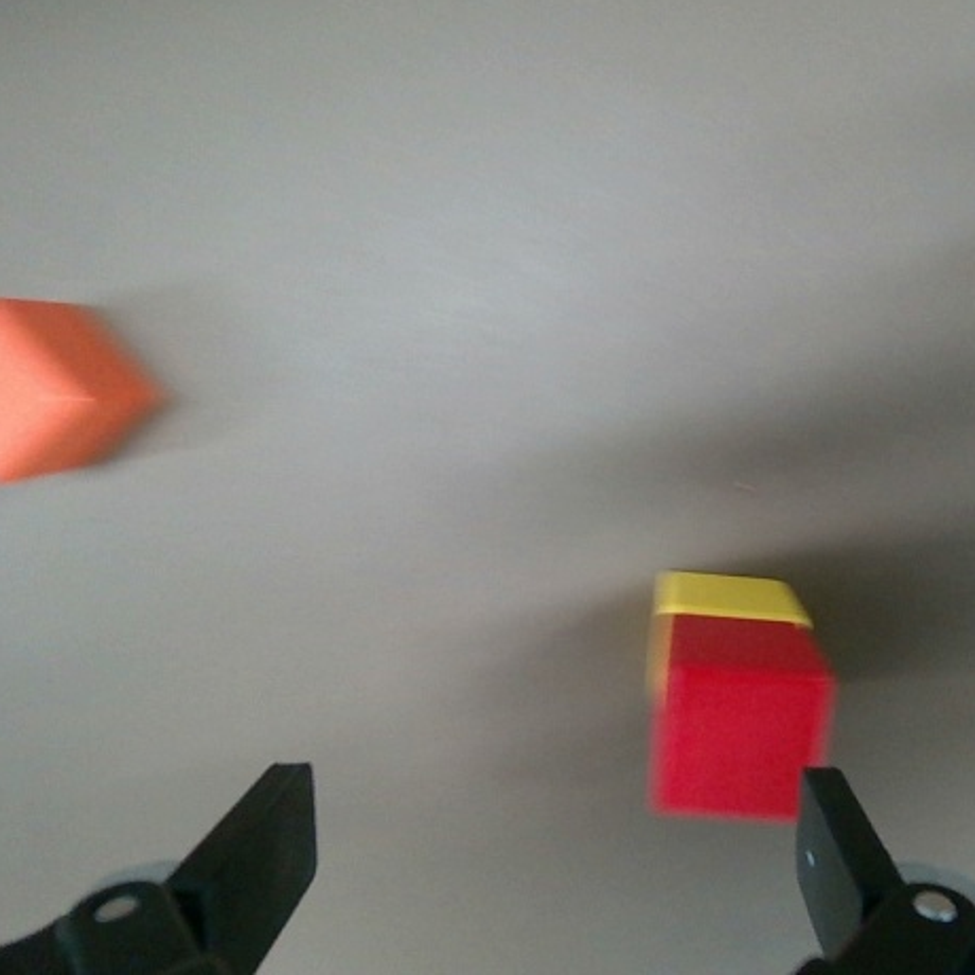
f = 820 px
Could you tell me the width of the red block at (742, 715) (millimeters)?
about 48 millimeters
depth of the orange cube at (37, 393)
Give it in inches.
about 11.2 inches
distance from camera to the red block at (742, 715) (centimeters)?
about 23.2 centimeters
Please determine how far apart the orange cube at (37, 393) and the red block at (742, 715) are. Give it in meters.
about 0.261 meters
